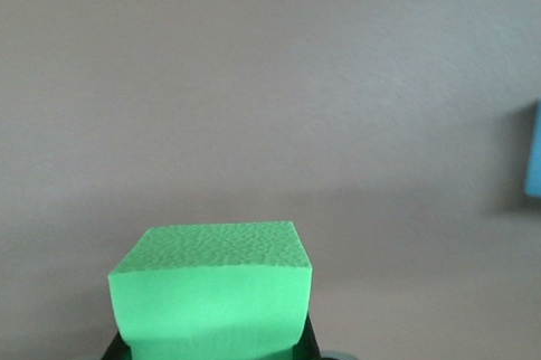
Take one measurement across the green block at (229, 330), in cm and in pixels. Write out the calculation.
Physical size ≈ 5.4 cm
Edges: (120, 330), (302, 330)
Size in the image = 302 - 120 = 182 px
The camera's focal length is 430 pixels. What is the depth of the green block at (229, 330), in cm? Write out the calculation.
Depth = focal length * physical size / size in the image = 430 * 5.4 / 182 = 12.8 cm
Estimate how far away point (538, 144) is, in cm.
25.9
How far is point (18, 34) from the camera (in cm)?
28.1
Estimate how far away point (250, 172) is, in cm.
27.8
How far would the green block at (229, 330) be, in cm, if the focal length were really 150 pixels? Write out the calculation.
Depth = focal length * physical size / size in the image = 150 * 5.4 / 182 = 4.5 cm
